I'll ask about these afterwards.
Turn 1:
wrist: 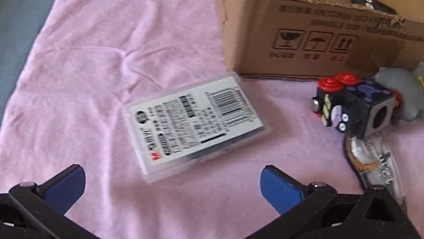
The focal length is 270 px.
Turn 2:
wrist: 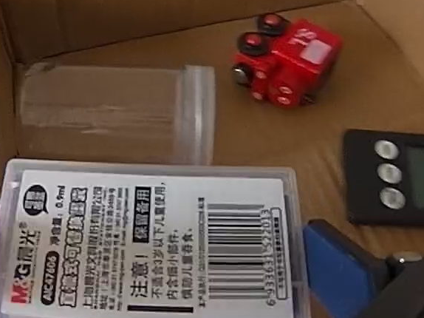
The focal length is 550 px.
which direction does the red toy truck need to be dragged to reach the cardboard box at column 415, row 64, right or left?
right
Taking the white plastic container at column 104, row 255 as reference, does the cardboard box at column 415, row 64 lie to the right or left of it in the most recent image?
right
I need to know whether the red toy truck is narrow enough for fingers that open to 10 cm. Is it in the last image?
yes
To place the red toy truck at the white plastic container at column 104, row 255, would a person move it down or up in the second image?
down
